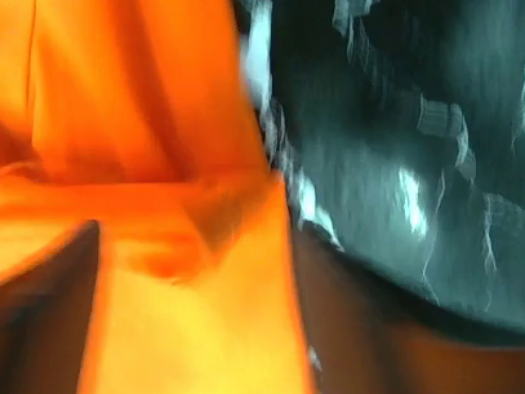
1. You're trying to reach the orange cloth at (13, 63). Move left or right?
Left
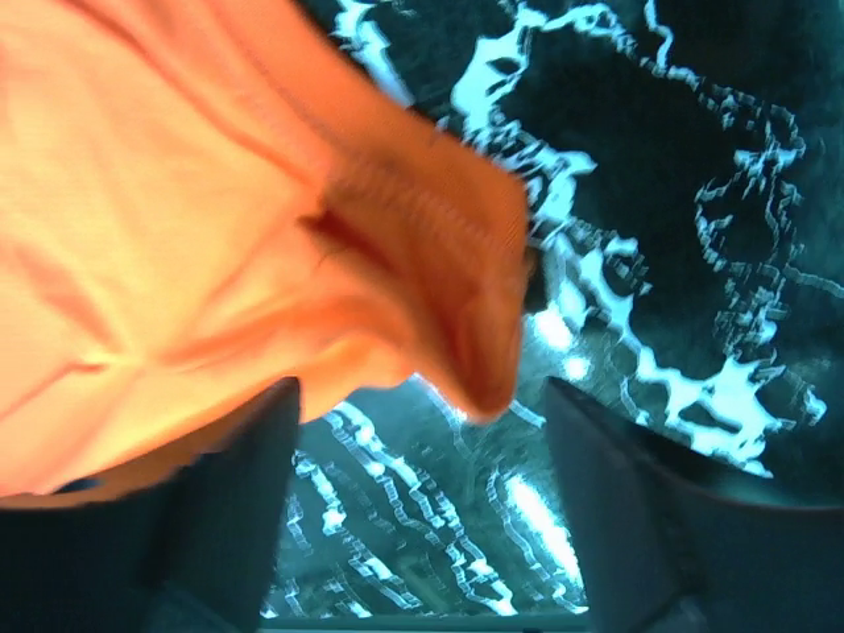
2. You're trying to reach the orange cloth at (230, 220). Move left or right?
Left
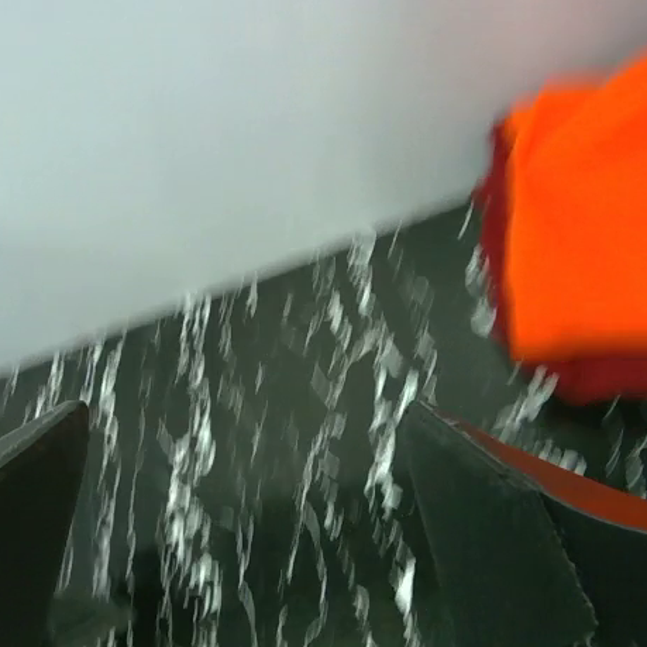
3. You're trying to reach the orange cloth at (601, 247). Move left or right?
Right
